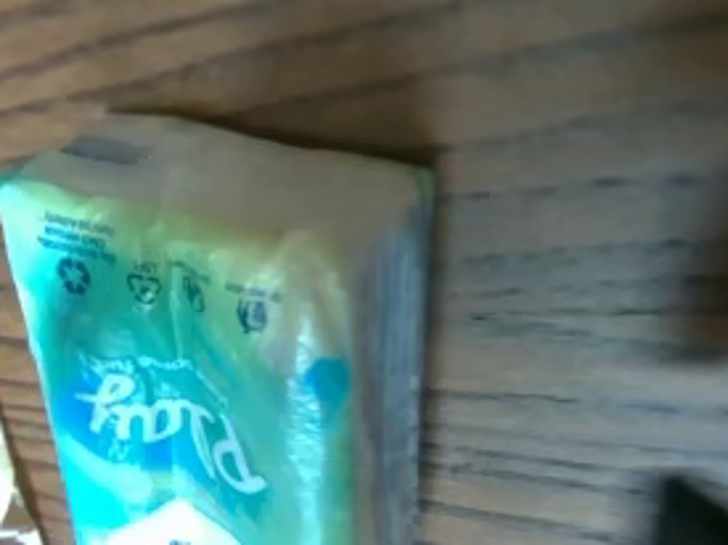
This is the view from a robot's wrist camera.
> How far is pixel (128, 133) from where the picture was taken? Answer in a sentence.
The estimated depth of pixel (128, 133) from the camera is 11.3 cm.
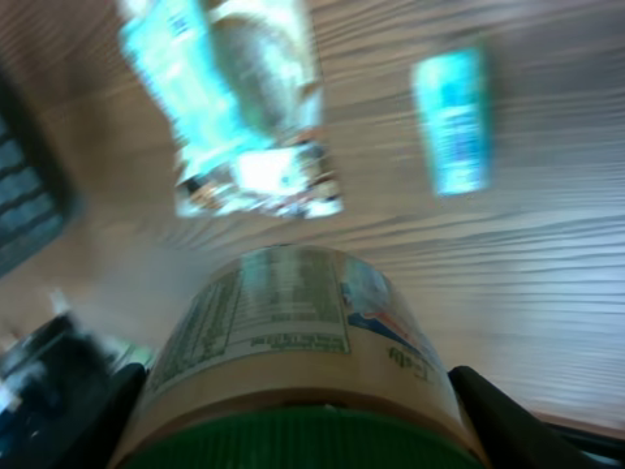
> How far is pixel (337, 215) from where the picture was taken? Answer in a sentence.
The estimated depth of pixel (337, 215) from the camera is 35.9 cm.
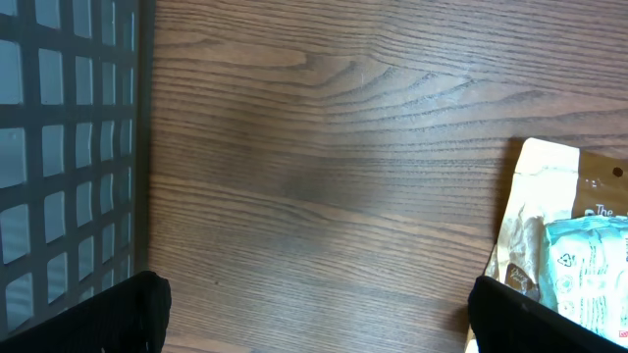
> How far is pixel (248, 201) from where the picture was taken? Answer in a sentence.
The estimated depth of pixel (248, 201) from the camera is 28.8 cm.
